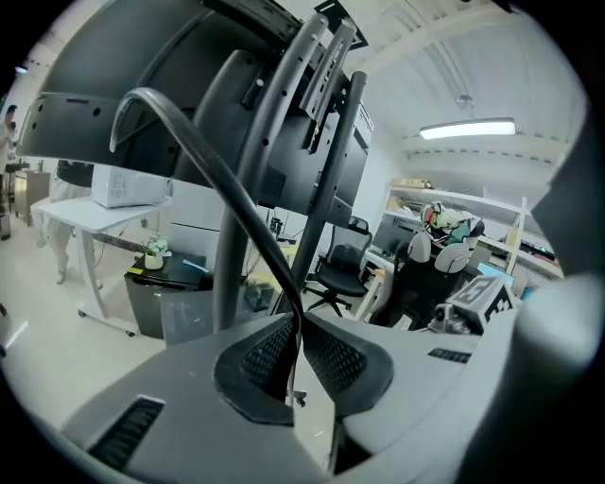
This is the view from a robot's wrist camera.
Query: Between the spot at pixel (369, 238) and the spot at pixel (286, 223), what's the distance, in cm? Leave out the unit.
Result: 111.8
Query: How far does the camera sit from the spot at pixel (418, 184), in cm? Leave out the unit.
Result: 177.0
Query: Say the depth of the spot at pixel (369, 238). Answer in cm. Leave out the unit.
Result: 177.0
Query: Tell me the distance from the viewpoint to the spot at pixel (176, 238). Answer in cm. Leave out the unit.
Result: 84.6
Query: Please compute the straight-line distance between the spot at pixel (418, 184) and the spot at pixel (313, 235). Answer in cm. Leave out the unit.
Result: 241.2
Query: Let me know the depth of the spot at pixel (245, 112). Answer in cm. Leave out the unit.
Result: 22.0
Query: For this image, determine the depth of the spot at pixel (286, 223). Answer in cm. Leave out the unit.
Result: 136.2
Query: Assess if the spot at pixel (313, 235) is at a larger distance from the camera than the spot at pixel (245, 157).
Result: Yep
